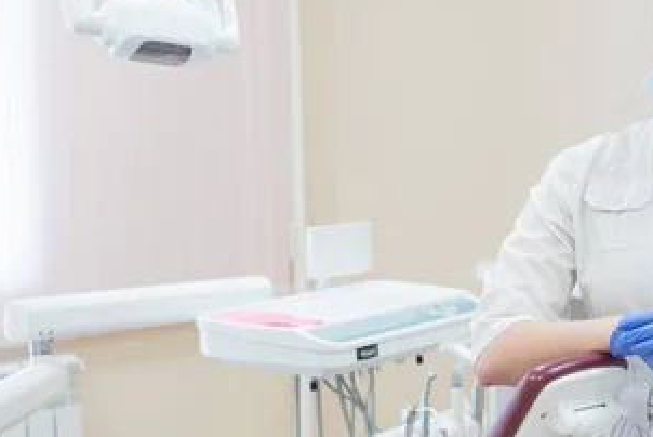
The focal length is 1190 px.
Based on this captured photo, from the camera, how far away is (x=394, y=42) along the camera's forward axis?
11.2 ft

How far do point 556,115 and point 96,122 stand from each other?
1372 mm

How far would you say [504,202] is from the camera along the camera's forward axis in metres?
3.64

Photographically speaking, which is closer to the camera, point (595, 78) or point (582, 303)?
point (582, 303)

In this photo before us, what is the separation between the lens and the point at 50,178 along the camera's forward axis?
2.91m

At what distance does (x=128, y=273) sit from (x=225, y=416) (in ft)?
1.75

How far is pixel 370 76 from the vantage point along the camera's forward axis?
11.2ft

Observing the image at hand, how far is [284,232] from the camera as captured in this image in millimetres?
3322

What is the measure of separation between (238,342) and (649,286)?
88 centimetres

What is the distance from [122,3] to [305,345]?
69 centimetres

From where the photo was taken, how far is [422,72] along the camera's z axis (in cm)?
346

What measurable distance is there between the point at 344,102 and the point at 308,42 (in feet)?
0.66

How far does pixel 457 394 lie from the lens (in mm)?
2302

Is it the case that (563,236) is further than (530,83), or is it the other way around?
(530,83)

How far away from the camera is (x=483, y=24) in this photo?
3.54 m

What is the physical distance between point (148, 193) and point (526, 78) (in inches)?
49.0

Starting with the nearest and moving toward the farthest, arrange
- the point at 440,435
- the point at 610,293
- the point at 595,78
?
the point at 610,293
the point at 440,435
the point at 595,78

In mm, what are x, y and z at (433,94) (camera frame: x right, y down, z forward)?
(315, -366, 3482)

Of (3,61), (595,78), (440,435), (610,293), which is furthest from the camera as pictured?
(595,78)

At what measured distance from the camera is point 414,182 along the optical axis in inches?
137

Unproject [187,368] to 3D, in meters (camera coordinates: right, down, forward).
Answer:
(-0.37, 0.40, 3.22)

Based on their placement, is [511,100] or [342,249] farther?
[511,100]

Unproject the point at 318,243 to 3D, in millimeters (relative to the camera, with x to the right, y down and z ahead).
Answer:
(-14, 48, 2280)
